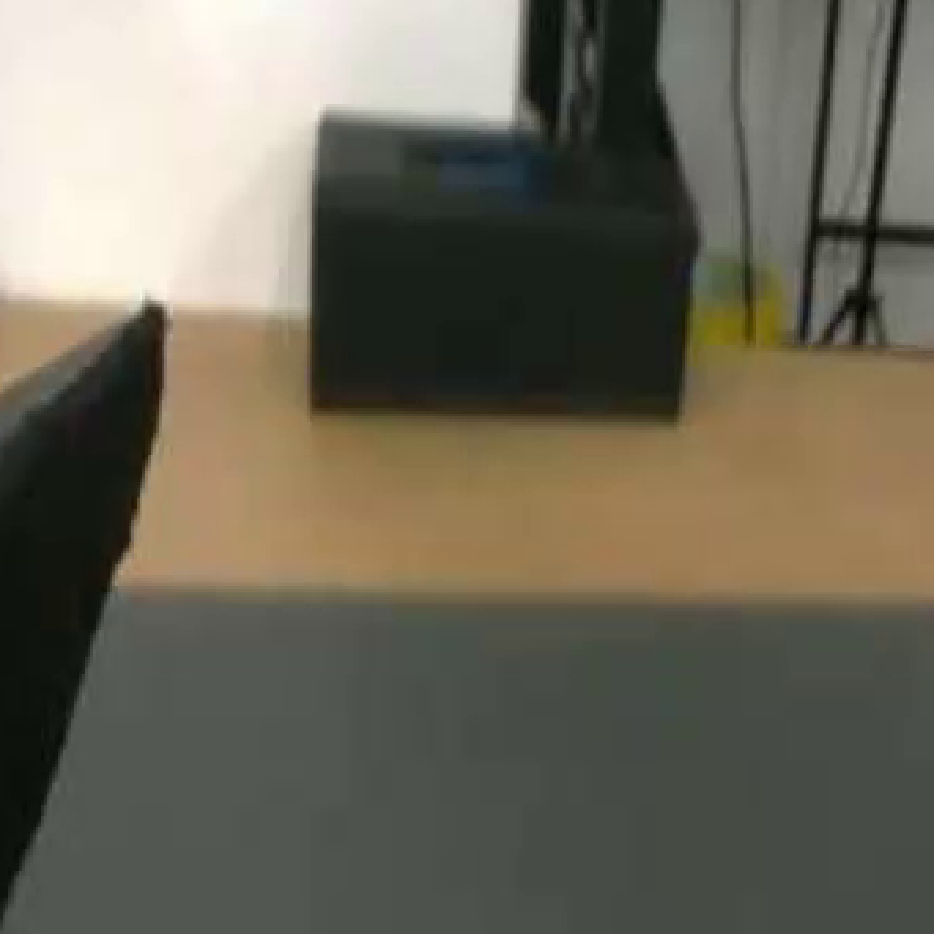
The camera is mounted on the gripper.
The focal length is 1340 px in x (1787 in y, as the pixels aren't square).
Question: how long the black box @ 499,269 is (centimeters)? Answer in a sentence.
Answer: Measured end to end, the black box @ 499,269 is approximately 19.5 centimeters.

